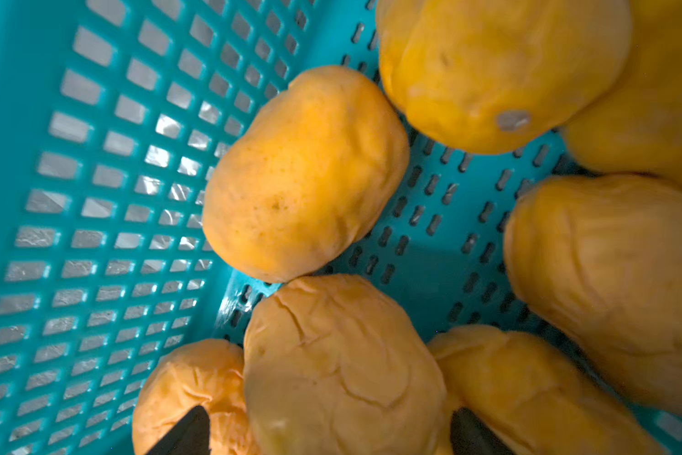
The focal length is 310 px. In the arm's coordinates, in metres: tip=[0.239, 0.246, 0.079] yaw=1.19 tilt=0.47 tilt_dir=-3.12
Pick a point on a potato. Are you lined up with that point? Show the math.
Potato: pixel (343, 377)
Spot straight below the gripper: (337, 420)
Offset right in the picture ≈ 0.003 m
Offset up in the picture ≈ 0.016 m
Picture right, in the arm's axes = (cos(yaw), sin(yaw)) = (cos(1.19), sin(1.19)) = (0.372, 0.928)
Picture up, in the arm's axes = (-sin(yaw), cos(yaw)) = (-0.928, 0.372)
Move = offset right × picture right + offset up × picture up = 0.003 × (0.372, 0.928) + 0.016 × (-0.928, 0.372) = (-0.014, 0.009) m
Goal = tip + move = (0.239, 0.246) + (-0.014, 0.009) = (0.225, 0.255) m
Length of the move = √((-0.014)² + 0.009²) = 0.017 m
Lined up (within 0.02 m)? 0.017 < 0.02, so yes
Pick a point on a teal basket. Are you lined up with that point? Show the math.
Teal basket: pixel (106, 76)
Spot straight below the gripper: (337, 420)
Offset right in the picture ≈ -0.060 m
Offset up in the picture ≈ 0.093 m
Picture right, in the arm's axes = (cos(yaw), sin(yaw)) = (cos(1.19), sin(1.19)) = (0.372, 0.928)
Picture up, in the arm's axes = (-sin(yaw), cos(yaw)) = (-0.928, 0.372)
Move = offset right × picture right + offset up × picture up = -0.060 × (0.372, 0.928) + 0.093 × (-0.928, 0.372) = (-0.109, -0.021) m
Goal = tip + move = (0.239, 0.246) + (-0.109, -0.021) = (0.130, 0.225) m
Length of the move = √((-0.109)² + (-0.021)²) = 0.111 m
Lined up (within 0.02 m)? 0.111 ≥ 0.02, so no
